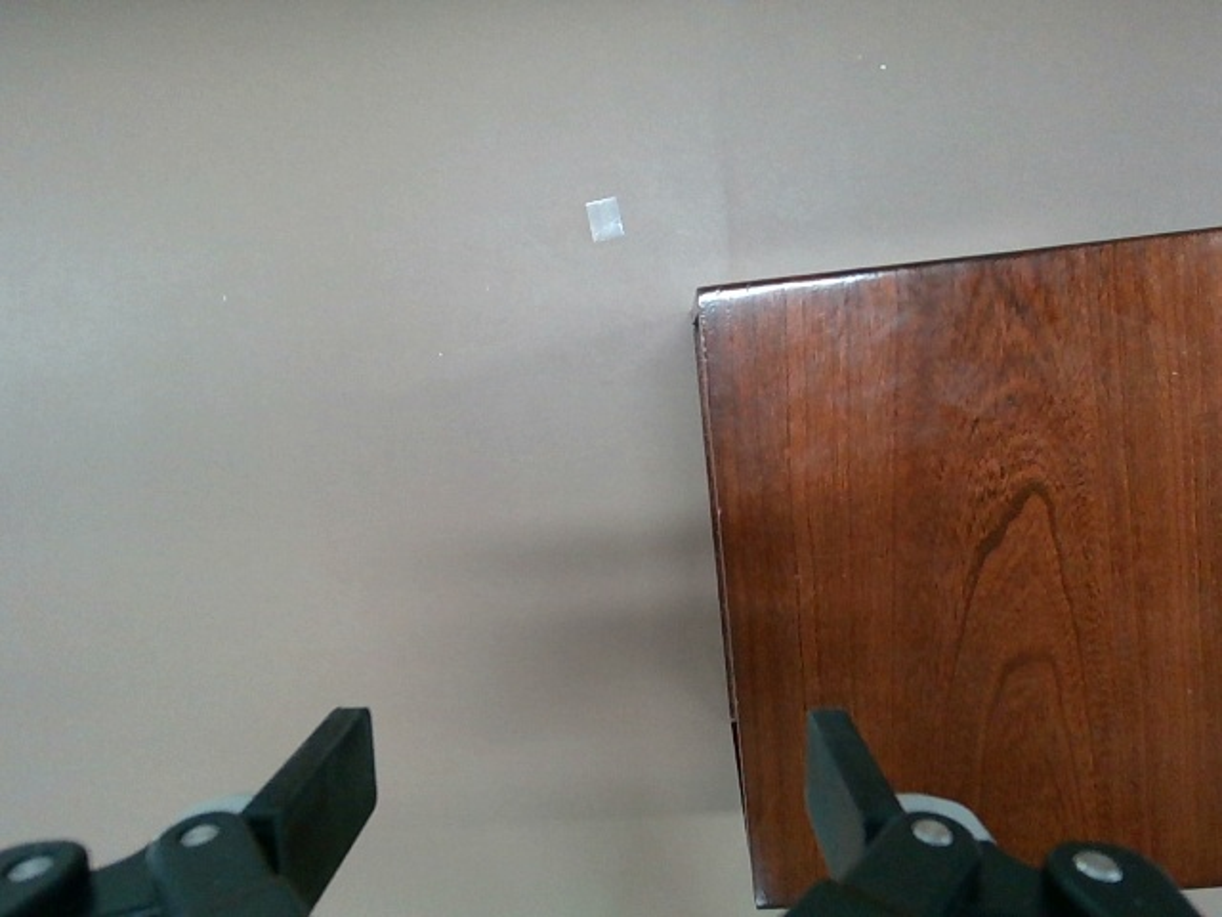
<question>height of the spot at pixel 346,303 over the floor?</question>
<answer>0.0 inches</answer>
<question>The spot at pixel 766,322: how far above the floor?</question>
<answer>8.3 inches</answer>
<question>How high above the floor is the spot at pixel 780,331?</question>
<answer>8.3 inches</answer>
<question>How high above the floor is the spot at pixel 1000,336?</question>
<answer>8.2 inches</answer>
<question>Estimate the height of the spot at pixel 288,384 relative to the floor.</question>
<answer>0.0 inches</answer>
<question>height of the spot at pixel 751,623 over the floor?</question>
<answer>8.3 inches</answer>
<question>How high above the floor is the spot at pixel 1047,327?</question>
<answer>8.2 inches</answer>
